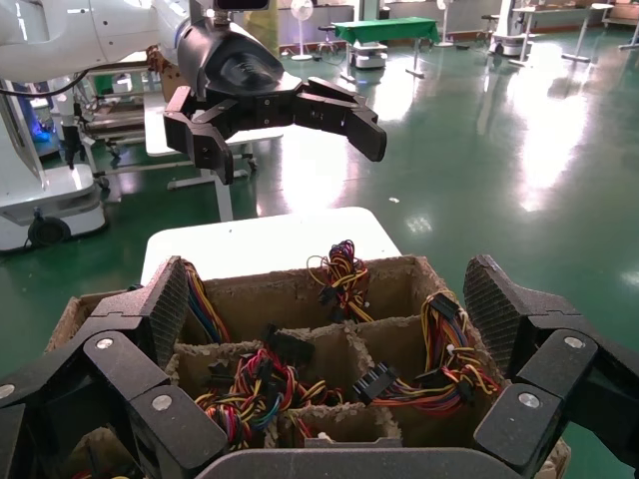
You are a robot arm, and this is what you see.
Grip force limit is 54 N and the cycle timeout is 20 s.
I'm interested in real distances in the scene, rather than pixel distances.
Prompt: How much distance lies between point [530, 228] and point [367, 248], point to point?
Response: 1.98 m

Prompt: Please compute the straight-line distance between point [620, 328] and the box seen at [268, 298].
Response: 2.01 m

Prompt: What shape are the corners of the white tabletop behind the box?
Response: Rounded

Prompt: Is point [436, 258] further away from the camera than point [304, 381]?
Response: yes

Prompt: How much farther from the camera is point [367, 248] than the box seen at [268, 298]?
Response: 0.53 m

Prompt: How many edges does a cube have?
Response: A cube has twelve edges.

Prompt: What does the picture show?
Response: A robot gripper is over a divided cardboard box of bundled colored cables, with another robot arm and a shiny green floor beyond.

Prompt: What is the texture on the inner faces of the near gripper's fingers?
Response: A fine raised grid

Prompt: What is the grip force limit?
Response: 54 N

